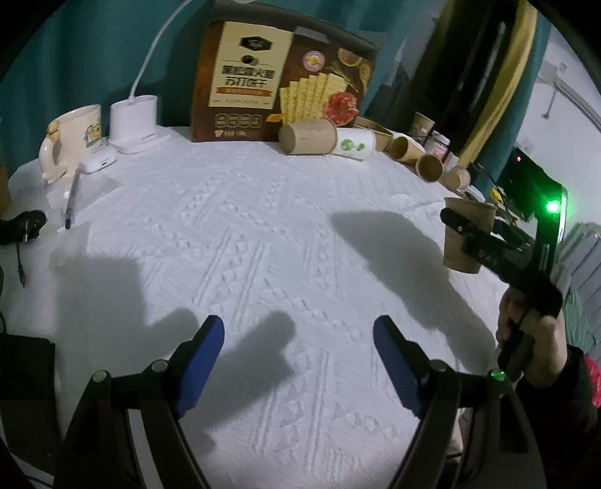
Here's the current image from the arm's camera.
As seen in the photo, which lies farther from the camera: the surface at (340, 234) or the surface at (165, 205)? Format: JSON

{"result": "surface at (340, 234)"}

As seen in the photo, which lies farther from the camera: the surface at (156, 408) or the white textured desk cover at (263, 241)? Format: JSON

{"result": "white textured desk cover at (263, 241)"}

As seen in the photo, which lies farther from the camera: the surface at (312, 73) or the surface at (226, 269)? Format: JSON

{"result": "surface at (312, 73)"}

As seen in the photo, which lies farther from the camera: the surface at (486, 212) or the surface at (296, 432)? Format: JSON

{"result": "surface at (486, 212)"}

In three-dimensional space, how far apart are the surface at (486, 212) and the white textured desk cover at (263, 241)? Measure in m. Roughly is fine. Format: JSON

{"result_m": 0.24}

